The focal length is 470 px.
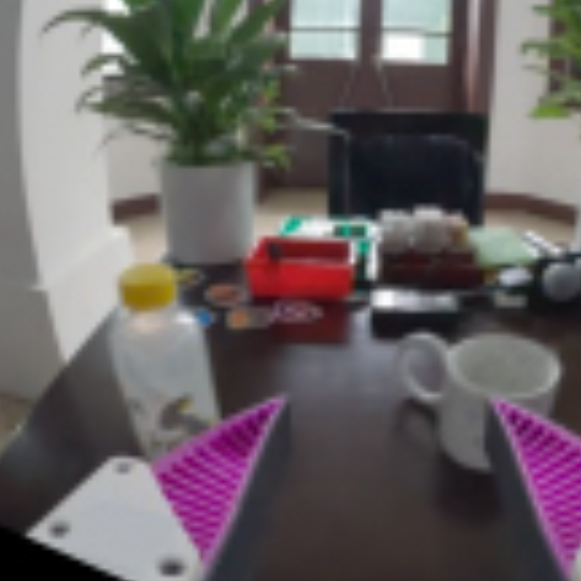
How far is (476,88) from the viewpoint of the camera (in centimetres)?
321.5

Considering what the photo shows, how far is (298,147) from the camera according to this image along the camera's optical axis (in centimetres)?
408.0

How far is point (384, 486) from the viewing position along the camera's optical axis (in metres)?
0.338

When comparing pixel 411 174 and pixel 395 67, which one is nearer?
pixel 411 174

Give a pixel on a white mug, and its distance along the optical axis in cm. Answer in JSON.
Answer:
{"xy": [508, 373], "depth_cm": 37.3}

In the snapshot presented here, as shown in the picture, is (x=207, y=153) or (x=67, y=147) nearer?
(x=207, y=153)

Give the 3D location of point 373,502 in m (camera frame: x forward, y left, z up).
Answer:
(0.324, -0.054, -0.161)

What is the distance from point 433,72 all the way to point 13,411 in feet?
12.818

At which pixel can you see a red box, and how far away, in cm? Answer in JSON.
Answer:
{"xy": [303, 271], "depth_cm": 61.2}

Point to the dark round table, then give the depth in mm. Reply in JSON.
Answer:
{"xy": [320, 524], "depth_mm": 309}

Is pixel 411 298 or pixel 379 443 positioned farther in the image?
pixel 411 298

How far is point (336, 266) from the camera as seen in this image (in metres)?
0.609

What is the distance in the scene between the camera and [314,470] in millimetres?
359

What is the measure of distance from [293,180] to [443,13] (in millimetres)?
2040

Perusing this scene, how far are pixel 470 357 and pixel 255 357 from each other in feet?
0.760

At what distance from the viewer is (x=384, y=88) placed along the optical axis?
148.29 inches

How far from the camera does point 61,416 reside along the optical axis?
409 millimetres

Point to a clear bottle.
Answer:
(158, 341)

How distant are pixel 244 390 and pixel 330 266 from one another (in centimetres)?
22.4

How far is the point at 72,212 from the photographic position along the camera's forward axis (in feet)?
4.614

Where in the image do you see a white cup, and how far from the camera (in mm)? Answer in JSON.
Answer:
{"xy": [449, 390], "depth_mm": 339}

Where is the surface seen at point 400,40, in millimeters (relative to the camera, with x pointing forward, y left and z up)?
(3561, -891, 2140)
